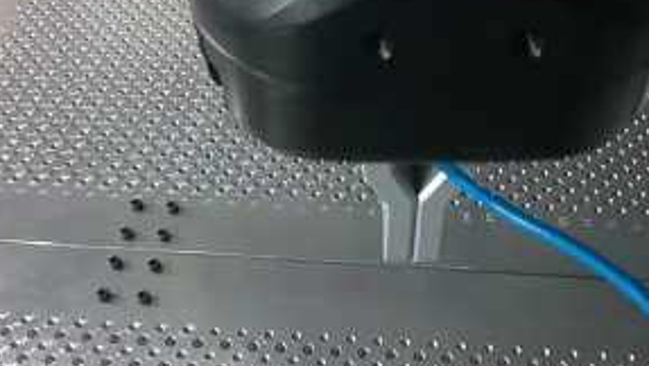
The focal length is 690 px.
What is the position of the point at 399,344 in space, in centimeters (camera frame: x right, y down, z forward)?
(5.4, 11.7, 49.0)

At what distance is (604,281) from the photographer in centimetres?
52.3

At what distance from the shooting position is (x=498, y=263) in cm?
53.7

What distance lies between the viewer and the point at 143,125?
0.654 m

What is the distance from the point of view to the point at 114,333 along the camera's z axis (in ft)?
1.652

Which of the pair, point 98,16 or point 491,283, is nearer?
point 491,283

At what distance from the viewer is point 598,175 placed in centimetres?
59.8

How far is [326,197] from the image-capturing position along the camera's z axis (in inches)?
23.16

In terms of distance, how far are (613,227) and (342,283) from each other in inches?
9.11

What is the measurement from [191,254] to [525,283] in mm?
264

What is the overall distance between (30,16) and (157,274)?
0.394 meters

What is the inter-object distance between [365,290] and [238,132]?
21.1 cm

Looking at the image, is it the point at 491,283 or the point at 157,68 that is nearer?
the point at 491,283

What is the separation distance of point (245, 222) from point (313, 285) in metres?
0.086

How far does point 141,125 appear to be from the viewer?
65.4 centimetres

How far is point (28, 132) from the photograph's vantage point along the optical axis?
0.651 metres

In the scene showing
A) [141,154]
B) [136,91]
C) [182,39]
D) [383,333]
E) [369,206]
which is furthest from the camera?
[182,39]

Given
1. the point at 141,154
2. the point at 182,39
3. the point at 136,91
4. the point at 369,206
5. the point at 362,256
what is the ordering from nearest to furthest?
the point at 362,256
the point at 369,206
the point at 141,154
the point at 136,91
the point at 182,39

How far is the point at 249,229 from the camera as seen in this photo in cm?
56.7

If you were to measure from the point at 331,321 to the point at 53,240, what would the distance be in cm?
23.7

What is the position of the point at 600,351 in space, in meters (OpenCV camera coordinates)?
(0.199, 0.121, 0.482)

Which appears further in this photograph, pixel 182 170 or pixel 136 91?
pixel 136 91

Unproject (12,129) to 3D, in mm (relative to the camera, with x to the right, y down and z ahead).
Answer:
(-287, -48, 655)
